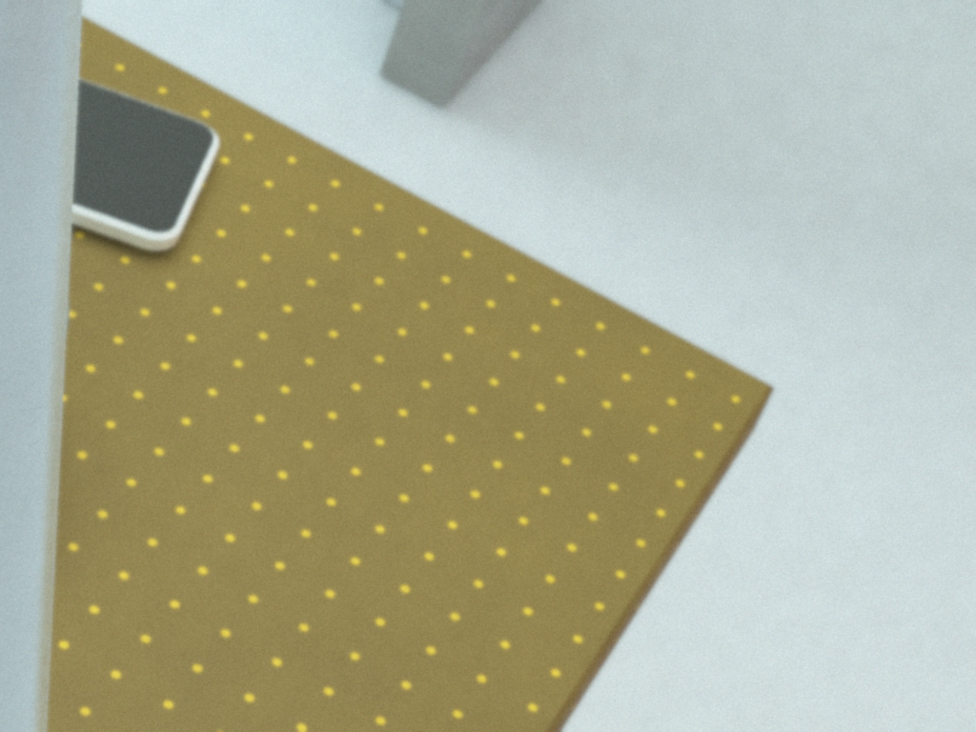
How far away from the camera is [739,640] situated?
2.090m

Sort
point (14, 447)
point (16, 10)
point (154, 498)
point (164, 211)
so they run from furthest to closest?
point (164, 211) → point (154, 498) → point (14, 447) → point (16, 10)

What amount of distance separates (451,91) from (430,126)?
32mm

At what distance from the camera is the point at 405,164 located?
235.9cm

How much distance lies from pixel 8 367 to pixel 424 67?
188.0 centimetres

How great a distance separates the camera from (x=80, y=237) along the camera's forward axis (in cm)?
114.4

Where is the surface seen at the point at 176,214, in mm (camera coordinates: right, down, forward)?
(-114, -55, 1151)

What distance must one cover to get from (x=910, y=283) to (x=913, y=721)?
1.523ft

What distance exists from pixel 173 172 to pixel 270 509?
0.161 m

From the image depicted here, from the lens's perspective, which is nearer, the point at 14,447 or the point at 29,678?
the point at 14,447

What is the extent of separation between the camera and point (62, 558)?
3.368 ft

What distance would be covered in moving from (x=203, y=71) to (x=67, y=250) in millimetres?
1846

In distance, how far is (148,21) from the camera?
239.6 cm

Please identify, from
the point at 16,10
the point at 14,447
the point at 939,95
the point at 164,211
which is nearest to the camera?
the point at 16,10

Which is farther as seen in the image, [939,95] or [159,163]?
[939,95]

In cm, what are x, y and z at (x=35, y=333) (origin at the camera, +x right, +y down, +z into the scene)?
(-7.7, -0.6, 53.9)

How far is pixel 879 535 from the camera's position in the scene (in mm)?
2208

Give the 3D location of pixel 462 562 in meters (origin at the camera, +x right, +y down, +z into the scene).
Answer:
(-0.009, 0.067, 1.079)

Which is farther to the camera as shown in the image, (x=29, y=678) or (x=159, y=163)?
(x=159, y=163)

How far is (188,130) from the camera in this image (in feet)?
3.902

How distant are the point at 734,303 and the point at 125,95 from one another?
1.203 m

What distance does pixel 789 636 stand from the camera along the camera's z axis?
2.106 meters

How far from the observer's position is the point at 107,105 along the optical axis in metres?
1.186
